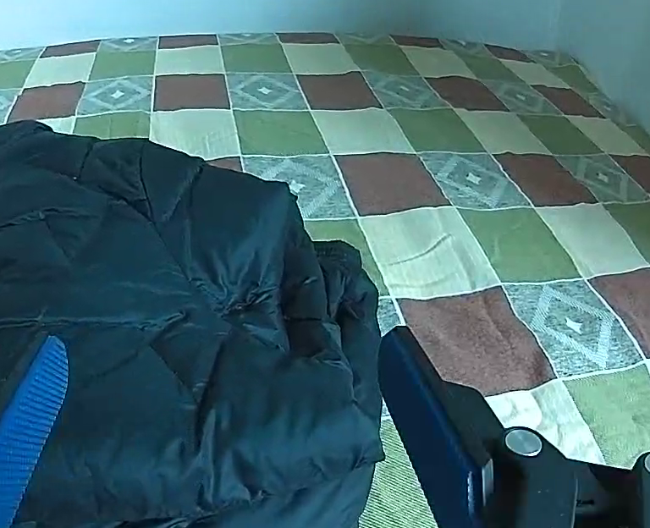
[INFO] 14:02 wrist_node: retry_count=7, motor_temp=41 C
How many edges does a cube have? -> A cube has 12 edges.
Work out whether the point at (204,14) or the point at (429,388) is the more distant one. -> It would be the point at (204,14).
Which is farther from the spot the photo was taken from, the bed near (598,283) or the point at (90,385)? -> The bed near (598,283) lies farther out.
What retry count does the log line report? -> The log line reports a retry count of 7.
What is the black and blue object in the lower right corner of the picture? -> It is part of a gripper, most likely one of its fingers.
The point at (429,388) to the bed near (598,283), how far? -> Looks like 42 centimeters.
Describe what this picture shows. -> A dark padded garment lies folded on a surface covered with a green, brown and cream checked cloth, with parts of a gripper visible at the lower edges.
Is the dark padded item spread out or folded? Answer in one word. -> Folded
